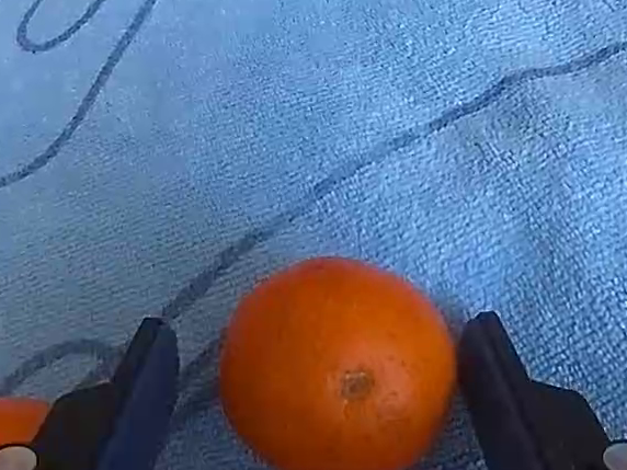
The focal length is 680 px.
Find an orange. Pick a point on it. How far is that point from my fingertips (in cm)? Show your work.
Where the fingertips would meet: at (325, 343), depth ≈ 12.9 cm
Orange: at (338, 374), depth ≈ 9.6 cm
Ahead = object depth - fingertip depth = 9.6 - 12.9 = -3.3 cm
Right of the fingertips ≈ 0.2 cm
Down from the fingertips ≈ -0.5 cm
Distance = √(ahead² + right² + down²) = √((-3.3)² + 0.2² + (-0.5)²) = 3.3 cm
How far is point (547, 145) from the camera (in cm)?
14.0
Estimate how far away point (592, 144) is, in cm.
13.6
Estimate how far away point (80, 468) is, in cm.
7.5
